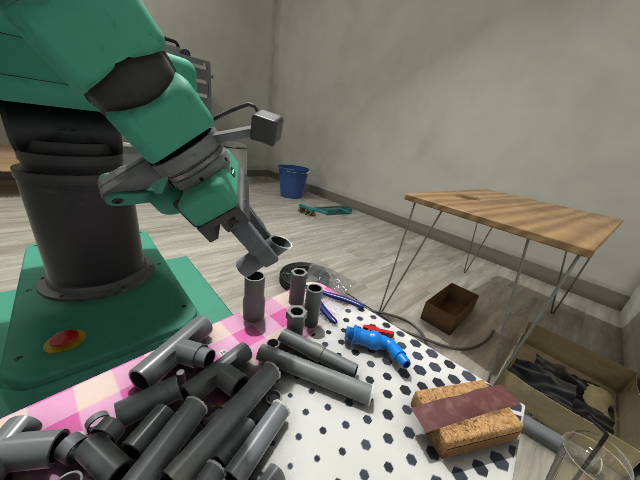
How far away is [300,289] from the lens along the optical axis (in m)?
0.49

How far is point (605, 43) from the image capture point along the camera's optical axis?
43.15 inches

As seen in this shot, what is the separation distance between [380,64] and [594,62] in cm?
116.6

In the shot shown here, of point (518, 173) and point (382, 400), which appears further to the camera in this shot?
point (518, 173)

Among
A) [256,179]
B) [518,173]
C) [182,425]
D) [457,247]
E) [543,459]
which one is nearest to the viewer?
[182,425]

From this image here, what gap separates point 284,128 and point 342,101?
2.819 ft

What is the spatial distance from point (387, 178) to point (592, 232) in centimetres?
141.6

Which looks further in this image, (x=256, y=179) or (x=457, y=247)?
(x=256, y=179)

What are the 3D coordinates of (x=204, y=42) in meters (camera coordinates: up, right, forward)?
(1.750, -1.023, 2.288)

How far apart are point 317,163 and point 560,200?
1.82 m

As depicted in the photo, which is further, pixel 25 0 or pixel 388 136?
pixel 388 136

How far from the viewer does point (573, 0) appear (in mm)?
1141

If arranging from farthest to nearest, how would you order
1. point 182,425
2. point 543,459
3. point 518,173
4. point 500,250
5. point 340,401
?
point 500,250
point 518,173
point 543,459
point 340,401
point 182,425

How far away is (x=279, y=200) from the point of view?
2227mm

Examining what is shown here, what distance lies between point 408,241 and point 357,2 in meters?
1.80

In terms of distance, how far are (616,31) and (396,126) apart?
103.7cm

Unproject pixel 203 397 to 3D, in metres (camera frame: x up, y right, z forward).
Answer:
(-0.187, -0.138, 0.306)

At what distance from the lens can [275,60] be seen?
8.920 feet

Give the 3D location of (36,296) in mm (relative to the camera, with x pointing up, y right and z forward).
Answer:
(-105, -529, 482)

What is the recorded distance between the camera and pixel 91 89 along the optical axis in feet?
0.62

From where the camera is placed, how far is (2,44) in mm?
296

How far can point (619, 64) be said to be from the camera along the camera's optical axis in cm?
107.9

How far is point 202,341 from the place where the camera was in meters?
0.40
